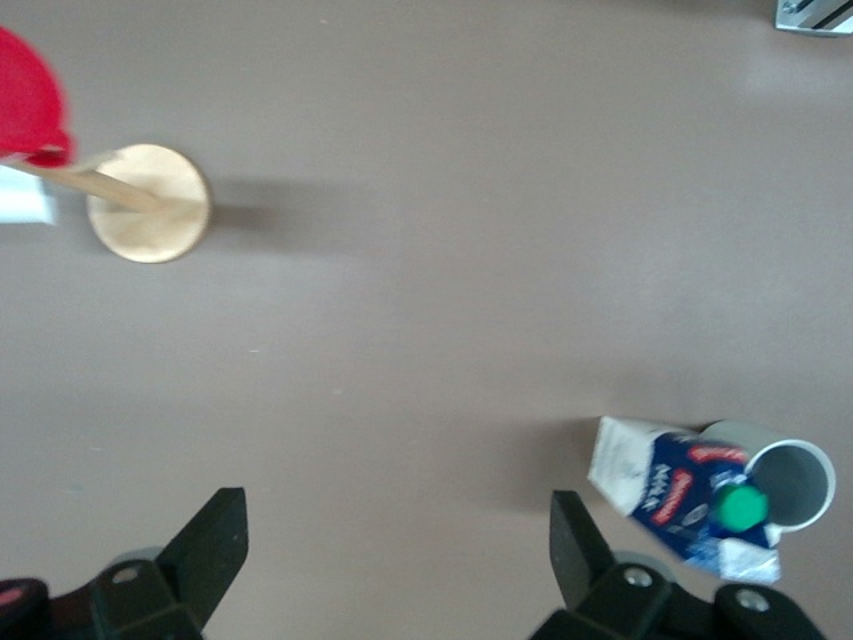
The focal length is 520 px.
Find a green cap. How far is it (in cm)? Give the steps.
Position in the image: (739, 503)
Endpoints: (739, 486), (742, 531)
Span in the image = √((742 - 739)² + (531 - 486)²) = 45 px
Actual span ≈ 3.2 cm
Distance = focal length × actual span / span in the image = 520 × 3.2 / 45 = 37.0 cm
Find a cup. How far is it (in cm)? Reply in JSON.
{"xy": [792, 470], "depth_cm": 50.7}
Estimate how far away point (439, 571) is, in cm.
56.7
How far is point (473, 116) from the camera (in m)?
0.55
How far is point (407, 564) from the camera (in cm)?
56.6
